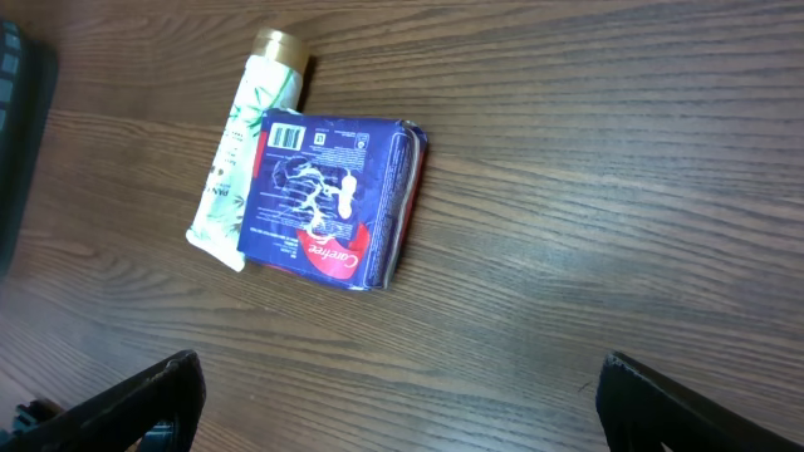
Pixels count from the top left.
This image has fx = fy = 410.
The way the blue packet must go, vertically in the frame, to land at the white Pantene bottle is up.
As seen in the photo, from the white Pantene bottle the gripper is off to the right.
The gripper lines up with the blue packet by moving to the left.
